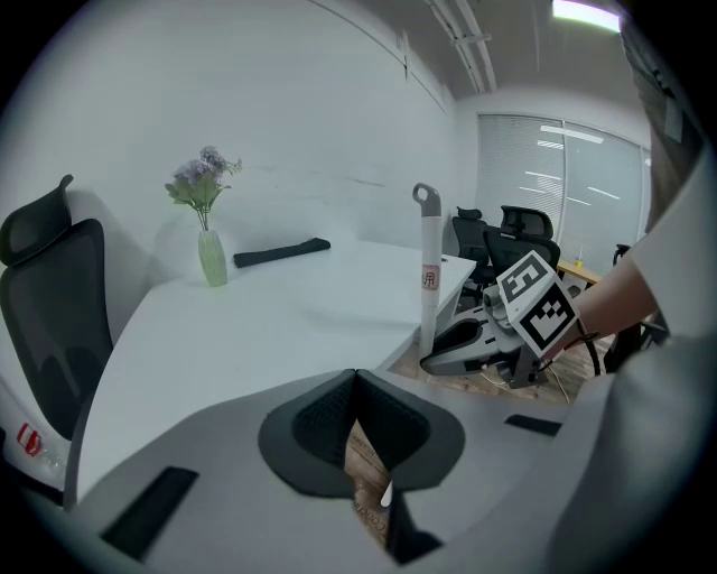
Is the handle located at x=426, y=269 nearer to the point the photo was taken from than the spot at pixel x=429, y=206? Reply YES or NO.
NO
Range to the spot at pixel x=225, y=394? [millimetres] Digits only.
114
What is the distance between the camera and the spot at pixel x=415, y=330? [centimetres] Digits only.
20.9
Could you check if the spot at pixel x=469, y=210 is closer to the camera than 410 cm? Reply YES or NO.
YES
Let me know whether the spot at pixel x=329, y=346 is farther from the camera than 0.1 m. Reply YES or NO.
YES
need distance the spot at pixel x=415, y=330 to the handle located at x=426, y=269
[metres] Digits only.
0.091
